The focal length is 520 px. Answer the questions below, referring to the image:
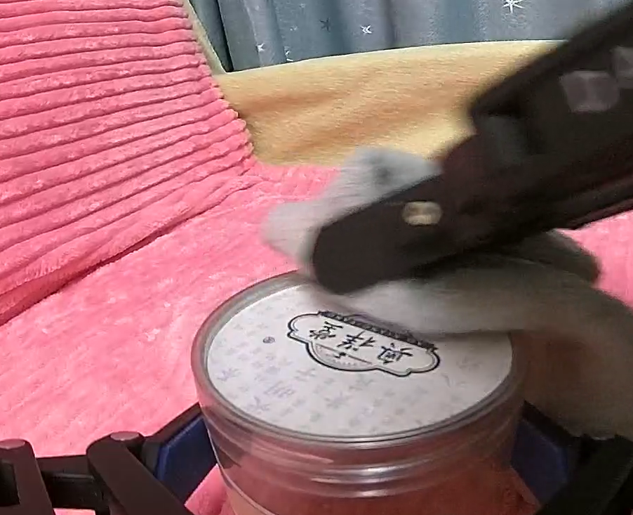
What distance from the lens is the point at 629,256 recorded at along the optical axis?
1.046 feet

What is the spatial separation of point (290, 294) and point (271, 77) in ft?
1.889

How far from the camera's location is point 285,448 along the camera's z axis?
0.279 feet

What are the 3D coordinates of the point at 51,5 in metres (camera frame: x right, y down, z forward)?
(-0.280, -0.262, 0.435)

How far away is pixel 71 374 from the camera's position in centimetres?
27.7

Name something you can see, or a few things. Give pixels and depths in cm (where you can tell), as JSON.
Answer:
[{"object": "white printed lid", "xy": [360, 363], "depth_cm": 10.1}, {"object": "grey-blue fluffy cloth", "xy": [472, 293], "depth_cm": 10.6}, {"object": "clear plastic jar", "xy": [360, 426]}]

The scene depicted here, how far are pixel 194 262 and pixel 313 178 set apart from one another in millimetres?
245

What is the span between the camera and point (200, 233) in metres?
0.489

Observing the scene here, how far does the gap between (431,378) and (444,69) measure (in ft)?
1.620

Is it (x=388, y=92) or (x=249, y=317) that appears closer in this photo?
(x=249, y=317)

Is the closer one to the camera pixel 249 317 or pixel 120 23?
pixel 249 317

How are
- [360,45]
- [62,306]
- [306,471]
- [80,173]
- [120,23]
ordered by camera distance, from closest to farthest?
[306,471] → [62,306] → [80,173] → [120,23] → [360,45]

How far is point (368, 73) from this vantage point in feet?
1.871

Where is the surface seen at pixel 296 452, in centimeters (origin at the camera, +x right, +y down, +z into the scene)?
(-0.4, 3.4, 8.5)

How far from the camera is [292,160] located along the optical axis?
0.686m

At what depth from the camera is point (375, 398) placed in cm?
9.2

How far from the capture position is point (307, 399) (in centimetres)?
9.3

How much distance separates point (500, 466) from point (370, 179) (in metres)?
0.072
